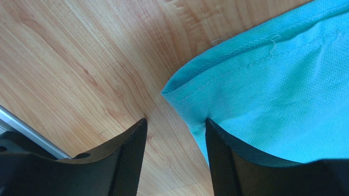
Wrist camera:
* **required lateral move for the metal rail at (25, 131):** Left
